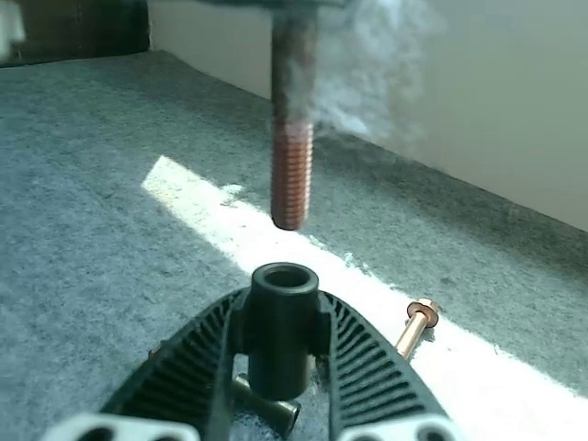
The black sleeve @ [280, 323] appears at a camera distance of 4.6 inches.
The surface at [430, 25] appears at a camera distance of 16.0 inches.
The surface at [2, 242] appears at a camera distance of 10.9 inches.
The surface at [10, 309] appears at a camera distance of 9.2 inches.
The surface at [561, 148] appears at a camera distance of 14.9 inches.
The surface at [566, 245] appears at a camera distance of 14.4 inches.
